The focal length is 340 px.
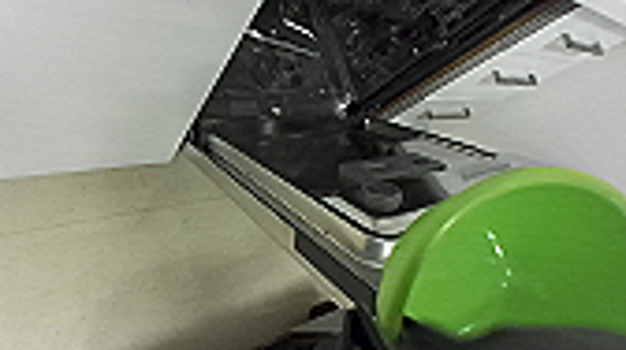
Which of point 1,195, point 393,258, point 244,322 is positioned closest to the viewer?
point 393,258

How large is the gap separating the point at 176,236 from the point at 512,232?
36.18 inches

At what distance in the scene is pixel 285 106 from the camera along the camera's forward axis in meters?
0.993

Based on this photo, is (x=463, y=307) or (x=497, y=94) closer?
(x=463, y=307)

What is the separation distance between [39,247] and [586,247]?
0.973 meters

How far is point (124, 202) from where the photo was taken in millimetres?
886

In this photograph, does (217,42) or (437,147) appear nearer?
(217,42)

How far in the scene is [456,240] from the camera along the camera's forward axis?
0.460ft

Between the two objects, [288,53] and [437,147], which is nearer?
[437,147]

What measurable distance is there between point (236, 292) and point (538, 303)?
0.924m

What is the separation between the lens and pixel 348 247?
1.211 ft

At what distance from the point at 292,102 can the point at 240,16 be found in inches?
22.34

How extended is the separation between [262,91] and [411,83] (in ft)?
1.367

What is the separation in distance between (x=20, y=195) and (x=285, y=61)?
75.6cm

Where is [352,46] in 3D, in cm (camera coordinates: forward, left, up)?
(106.2, -12.3, 40.5)

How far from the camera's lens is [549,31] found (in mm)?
756

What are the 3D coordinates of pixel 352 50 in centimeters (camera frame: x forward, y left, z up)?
(106.3, -12.3, 39.4)

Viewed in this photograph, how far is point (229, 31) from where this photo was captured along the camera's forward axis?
46.3 centimetres

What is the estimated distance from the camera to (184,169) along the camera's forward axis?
3.278 ft

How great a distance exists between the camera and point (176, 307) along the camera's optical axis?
34.53 inches

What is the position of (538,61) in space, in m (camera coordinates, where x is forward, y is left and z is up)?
(0.879, -0.588, 0.297)

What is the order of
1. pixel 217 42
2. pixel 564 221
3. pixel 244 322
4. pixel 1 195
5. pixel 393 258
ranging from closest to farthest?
pixel 393 258 → pixel 564 221 → pixel 217 42 → pixel 1 195 → pixel 244 322

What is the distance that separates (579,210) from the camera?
0.444 feet
